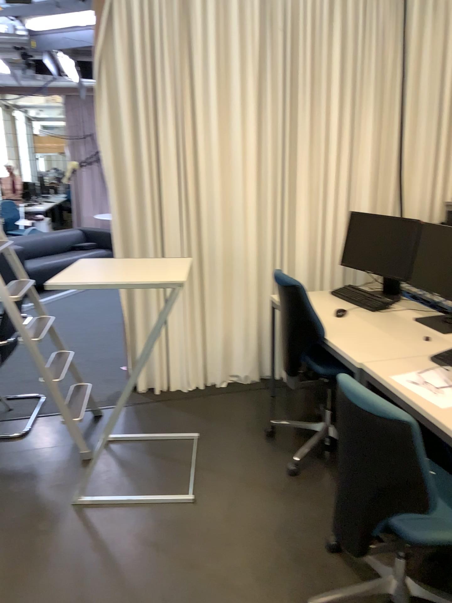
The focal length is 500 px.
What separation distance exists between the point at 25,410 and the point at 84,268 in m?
1.46

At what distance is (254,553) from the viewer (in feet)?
6.87

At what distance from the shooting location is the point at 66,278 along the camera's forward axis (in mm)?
2295

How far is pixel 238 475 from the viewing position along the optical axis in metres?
2.61

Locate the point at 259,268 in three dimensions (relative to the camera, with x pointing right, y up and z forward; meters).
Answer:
(0.24, 0.18, 3.52)

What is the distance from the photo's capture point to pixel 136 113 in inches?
121

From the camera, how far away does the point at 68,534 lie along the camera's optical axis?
7.26 ft

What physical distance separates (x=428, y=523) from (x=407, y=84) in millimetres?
2917

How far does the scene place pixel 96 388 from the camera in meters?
3.67

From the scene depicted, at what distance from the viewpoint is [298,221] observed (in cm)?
347

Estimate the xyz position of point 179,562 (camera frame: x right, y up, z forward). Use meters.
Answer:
(-0.19, -1.10, 2.05)

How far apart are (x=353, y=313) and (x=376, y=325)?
20 cm

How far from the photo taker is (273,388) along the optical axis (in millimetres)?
3498

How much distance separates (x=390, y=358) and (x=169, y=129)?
1.94 metres

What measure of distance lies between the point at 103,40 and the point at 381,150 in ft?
6.43

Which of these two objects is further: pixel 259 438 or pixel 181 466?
pixel 259 438

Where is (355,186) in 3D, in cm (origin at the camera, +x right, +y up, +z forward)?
(91, 76, 351)

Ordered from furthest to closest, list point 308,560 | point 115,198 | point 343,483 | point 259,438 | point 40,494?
point 115,198 → point 259,438 → point 40,494 → point 308,560 → point 343,483

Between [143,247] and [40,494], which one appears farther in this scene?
[143,247]

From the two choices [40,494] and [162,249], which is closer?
[40,494]

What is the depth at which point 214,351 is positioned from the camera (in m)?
3.62

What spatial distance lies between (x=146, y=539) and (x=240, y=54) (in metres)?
2.77

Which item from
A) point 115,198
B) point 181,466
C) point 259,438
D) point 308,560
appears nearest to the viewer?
point 308,560
